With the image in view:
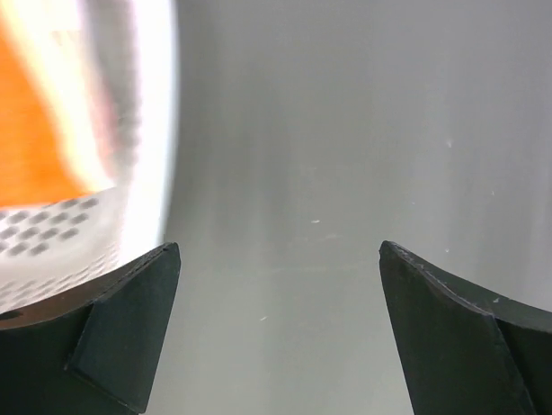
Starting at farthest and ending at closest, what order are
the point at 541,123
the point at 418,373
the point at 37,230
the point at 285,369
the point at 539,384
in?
the point at 541,123
the point at 285,369
the point at 37,230
the point at 418,373
the point at 539,384

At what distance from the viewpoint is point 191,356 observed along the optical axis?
0.926 feet

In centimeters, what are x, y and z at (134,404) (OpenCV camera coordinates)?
(-4.3, 5.9, 10.5)

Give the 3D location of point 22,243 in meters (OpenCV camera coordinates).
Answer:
(-0.165, 0.023, 0.226)

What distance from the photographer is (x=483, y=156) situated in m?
0.35

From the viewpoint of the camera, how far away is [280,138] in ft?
0.94

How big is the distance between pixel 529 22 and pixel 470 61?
8.6 centimetres

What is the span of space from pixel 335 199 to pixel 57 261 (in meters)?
0.22

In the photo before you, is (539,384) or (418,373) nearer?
(539,384)

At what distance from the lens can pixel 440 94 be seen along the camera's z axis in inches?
12.95

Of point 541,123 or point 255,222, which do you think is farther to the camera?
point 541,123

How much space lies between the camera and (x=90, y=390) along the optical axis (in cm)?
8.1

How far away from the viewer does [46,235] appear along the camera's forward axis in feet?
0.76

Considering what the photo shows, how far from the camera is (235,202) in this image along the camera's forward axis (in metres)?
0.28

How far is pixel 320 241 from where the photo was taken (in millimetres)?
306

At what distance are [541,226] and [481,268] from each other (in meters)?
0.10

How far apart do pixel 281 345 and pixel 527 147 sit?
0.33 m

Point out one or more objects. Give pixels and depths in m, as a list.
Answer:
- lattice wall (47, 233): 0.230 m
- orange cloth (29, 106): 0.180 m
